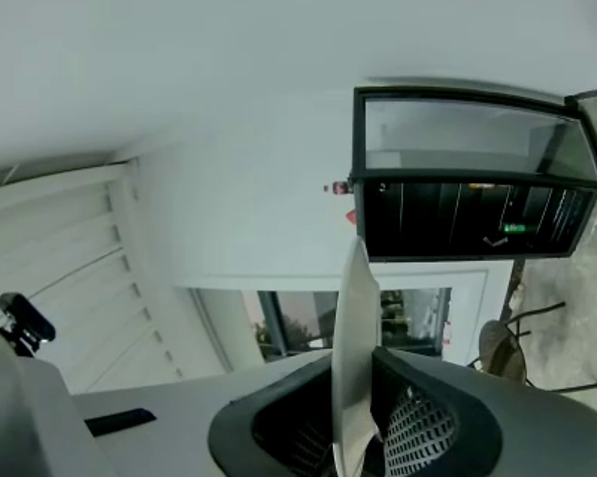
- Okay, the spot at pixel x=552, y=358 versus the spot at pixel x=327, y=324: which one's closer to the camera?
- the spot at pixel x=552, y=358
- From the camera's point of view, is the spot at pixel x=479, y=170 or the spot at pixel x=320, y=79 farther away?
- the spot at pixel x=320, y=79
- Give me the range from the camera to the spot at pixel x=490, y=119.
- 55.4 cm
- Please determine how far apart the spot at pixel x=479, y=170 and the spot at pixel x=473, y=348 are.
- 134.0 cm
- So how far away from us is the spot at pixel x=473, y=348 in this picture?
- 114.5 cm
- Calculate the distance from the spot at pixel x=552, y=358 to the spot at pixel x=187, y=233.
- 224.5 cm
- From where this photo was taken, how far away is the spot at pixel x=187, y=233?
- 150.0 cm
